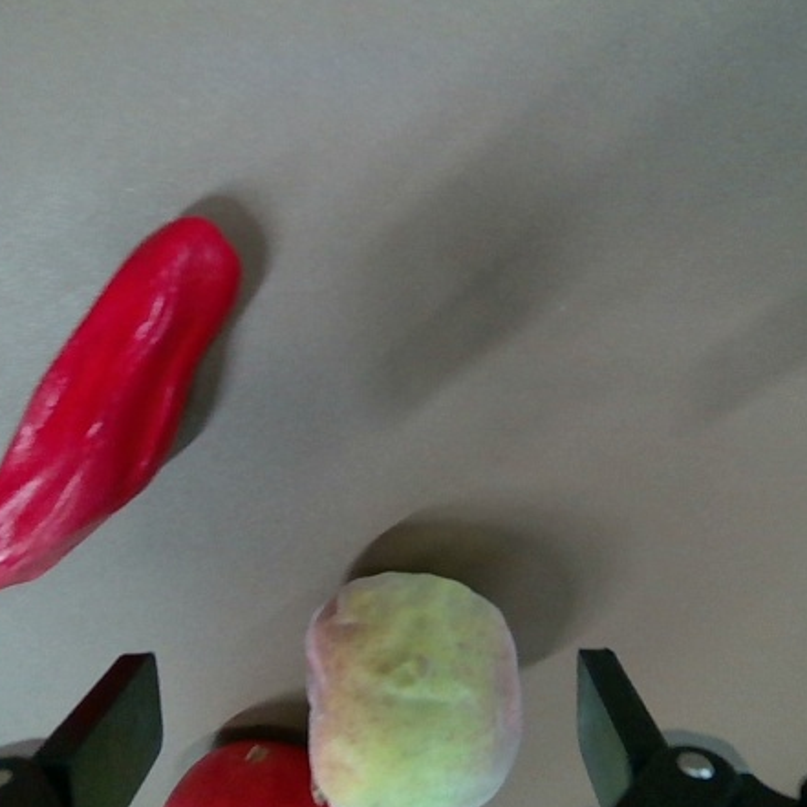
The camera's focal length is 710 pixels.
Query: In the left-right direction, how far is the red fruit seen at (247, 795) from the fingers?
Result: It's 5.0 cm to the left.
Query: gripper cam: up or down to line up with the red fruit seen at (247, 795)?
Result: Down, in its own frame.
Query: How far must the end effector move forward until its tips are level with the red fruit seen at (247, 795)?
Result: 8.4 cm.
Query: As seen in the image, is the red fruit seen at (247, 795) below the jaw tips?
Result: Yes.
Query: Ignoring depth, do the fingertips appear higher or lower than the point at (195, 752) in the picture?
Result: The fingertips are higher in the picture.
